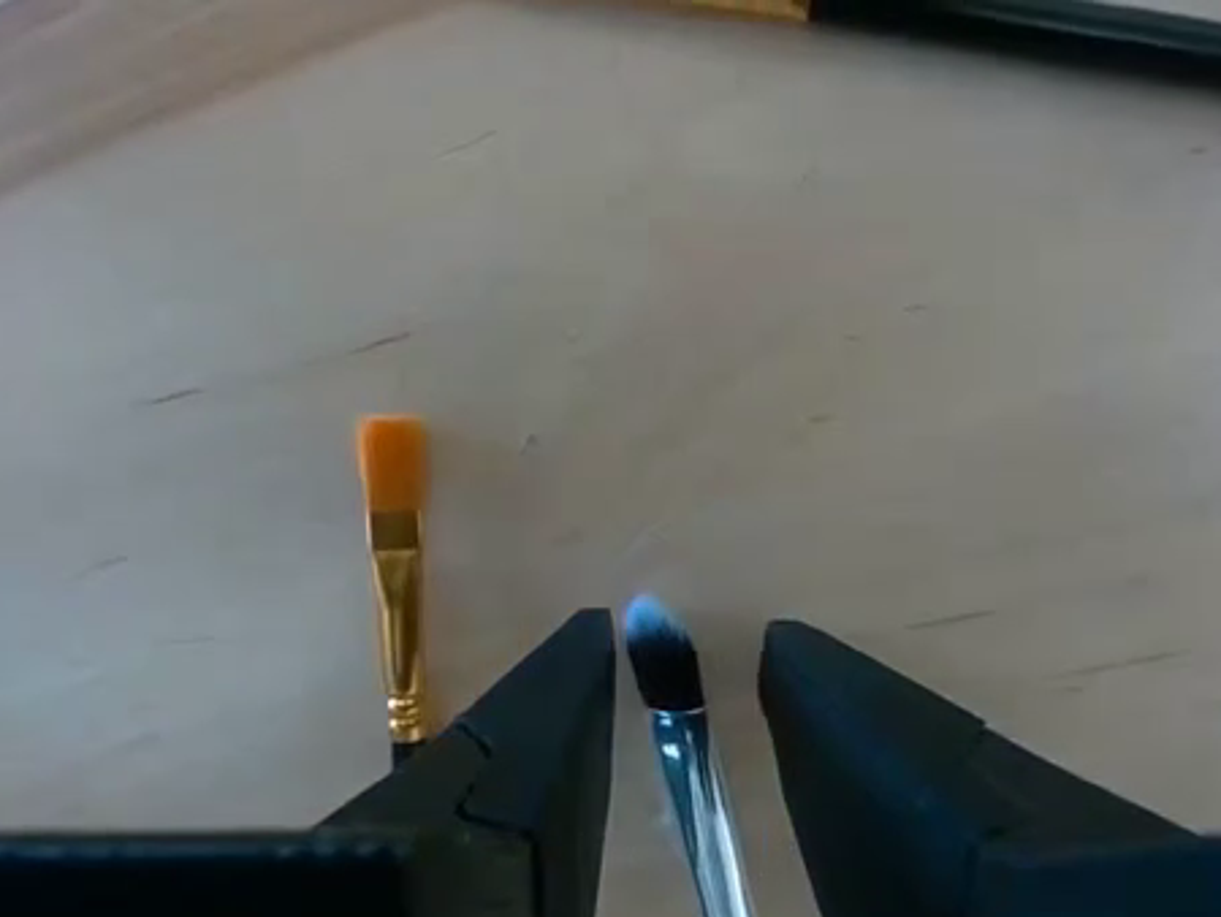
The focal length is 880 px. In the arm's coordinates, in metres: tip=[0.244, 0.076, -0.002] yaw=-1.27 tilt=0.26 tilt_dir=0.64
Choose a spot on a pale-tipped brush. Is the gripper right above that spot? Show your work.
Pale-tipped brush: at (671, 720)
Spot straight below the gripper: (694, 649)
Error right in the image: about -0.003 m
Error up in the image: about -0.009 m
Image right, in the arm's axes = (cos(yaw), sin(yaw)) = (cos(-1.27), sin(-1.27)) = (0.296, -0.955)
Image up, in the arm's axes = (-sin(yaw), cos(yaw)) = (0.955, 0.296)
Move = error right * image right + error up * image up = -0.003 * (0.296, -0.955) + (-0.009) * (0.955, 0.296) = (-0.009, 0.000) m
Goal = tip + move = (0.244, 0.076) + (-0.009, 0.000) = (0.235, 0.076) m
Distance to move = sqrt((-0.009)^2 + 0.000^2) = 0.009 m
Lined up (within 0.02 m)? 0.009 < 0.02, so yes
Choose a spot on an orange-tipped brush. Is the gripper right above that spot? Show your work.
Orange-tipped brush: at (392, 554)
Spot straight below the gripper: (694, 649)
Error right in the image: about -0.038 m
Error up in the image: about 0.012 m
Image right, in the arm's axes = (cos(yaw), sin(yaw)) = (cos(-1.27), sin(-1.27)) = (0.296, -0.955)
Image up, in the arm's axes = (-sin(yaw), cos(yaw)) = (0.955, 0.296)
Move = error right * image right + error up * image up = -0.038 * (0.296, -0.955) + 0.012 * (0.955, 0.296) = (0.000, 0.040) m
Goal = tip + move = (0.244, 0.076) + (0.000, 0.040) = (0.244, 0.116) m
Distance to move = sqrt(0.000^2 + 0.040^2) = 0.040 m
Lined up (within 0.02 m)? 0.040 >= 0.02, so no
